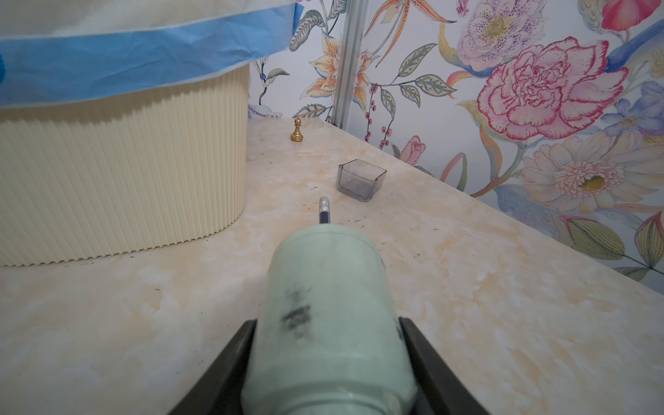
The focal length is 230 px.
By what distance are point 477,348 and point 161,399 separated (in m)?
0.195

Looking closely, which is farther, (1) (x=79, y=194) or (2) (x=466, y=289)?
(2) (x=466, y=289)

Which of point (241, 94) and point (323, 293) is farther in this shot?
point (241, 94)

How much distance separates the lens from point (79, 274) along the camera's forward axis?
6.34 inches

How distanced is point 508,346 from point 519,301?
0.181 ft

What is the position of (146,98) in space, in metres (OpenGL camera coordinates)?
(-0.106, 0.056, -0.135)

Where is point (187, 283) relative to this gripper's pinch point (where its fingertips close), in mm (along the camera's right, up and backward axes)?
(-103, -5, -75)

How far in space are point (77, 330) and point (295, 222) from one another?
164mm

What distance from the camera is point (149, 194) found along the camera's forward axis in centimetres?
16.4

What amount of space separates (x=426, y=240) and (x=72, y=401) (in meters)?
0.277

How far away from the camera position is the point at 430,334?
16.8 cm

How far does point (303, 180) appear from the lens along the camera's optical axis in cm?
32.7

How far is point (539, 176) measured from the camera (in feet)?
1.209

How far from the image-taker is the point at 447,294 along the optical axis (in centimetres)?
20.2

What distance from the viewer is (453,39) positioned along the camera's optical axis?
42.7 cm

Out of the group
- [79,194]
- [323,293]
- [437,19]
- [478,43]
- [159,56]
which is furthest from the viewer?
[437,19]

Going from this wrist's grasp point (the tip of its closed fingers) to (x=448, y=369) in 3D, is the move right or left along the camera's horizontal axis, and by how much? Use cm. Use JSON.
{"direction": "right", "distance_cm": 3.3}

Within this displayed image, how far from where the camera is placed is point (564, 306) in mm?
211

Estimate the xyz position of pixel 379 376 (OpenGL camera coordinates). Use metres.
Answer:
(0.013, -0.041, -0.058)

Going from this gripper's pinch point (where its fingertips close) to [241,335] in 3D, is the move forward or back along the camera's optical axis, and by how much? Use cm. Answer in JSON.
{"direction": "back", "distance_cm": 1.9}

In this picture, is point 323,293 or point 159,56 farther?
point 159,56

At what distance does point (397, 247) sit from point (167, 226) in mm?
208

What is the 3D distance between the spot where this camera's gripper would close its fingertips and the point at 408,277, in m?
0.135

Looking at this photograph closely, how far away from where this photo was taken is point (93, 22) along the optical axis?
0.106 metres

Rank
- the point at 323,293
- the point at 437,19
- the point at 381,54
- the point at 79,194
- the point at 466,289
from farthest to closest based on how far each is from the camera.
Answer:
1. the point at 381,54
2. the point at 437,19
3. the point at 466,289
4. the point at 79,194
5. the point at 323,293

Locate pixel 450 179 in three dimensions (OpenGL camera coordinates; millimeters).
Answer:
(248, 44, -478)

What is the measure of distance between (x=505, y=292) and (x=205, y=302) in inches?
9.97
